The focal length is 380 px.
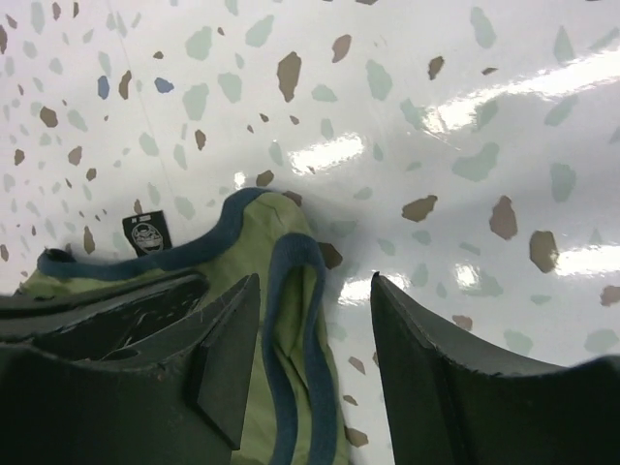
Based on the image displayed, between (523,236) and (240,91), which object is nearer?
(523,236)

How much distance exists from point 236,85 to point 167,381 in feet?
0.65

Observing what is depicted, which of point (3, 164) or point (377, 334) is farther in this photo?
point (3, 164)

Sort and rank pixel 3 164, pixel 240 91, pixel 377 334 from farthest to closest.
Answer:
pixel 3 164 > pixel 240 91 > pixel 377 334

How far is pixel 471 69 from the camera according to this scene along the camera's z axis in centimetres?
17.0

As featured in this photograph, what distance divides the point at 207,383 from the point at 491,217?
0.15 metres

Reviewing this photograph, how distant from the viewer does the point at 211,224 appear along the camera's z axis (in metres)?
0.26

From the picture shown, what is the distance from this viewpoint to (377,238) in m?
0.21

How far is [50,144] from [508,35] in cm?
33.1

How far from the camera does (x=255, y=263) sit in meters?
0.24

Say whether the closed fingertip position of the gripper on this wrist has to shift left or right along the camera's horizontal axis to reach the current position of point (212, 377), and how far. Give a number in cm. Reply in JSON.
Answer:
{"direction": "left", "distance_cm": 2.2}

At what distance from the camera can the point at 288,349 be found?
24.3 centimetres

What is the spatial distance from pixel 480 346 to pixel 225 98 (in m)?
0.20

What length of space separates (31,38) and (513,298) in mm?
372

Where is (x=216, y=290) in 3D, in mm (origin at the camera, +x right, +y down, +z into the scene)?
(-69, 35, 261)

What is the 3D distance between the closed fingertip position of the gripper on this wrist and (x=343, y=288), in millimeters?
80

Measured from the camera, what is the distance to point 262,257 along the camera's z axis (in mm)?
236

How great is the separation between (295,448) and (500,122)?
9.36 inches

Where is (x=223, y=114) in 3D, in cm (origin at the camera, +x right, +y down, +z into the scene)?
(-5.7, -7.5, 23.0)

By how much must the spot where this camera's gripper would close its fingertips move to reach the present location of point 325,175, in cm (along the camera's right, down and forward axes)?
(0.6, -5.3, 6.3)

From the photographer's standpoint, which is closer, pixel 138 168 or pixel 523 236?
pixel 523 236

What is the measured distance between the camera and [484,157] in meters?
0.18

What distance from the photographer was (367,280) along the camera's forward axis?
0.22 metres

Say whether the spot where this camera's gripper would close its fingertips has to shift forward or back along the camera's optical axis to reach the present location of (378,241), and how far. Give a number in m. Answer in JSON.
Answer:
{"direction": "forward", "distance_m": 0.061}

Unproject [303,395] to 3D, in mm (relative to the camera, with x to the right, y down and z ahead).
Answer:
(-9, 104, 251)

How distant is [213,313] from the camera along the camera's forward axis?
0.333 feet

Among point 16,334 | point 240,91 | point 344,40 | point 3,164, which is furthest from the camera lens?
point 3,164
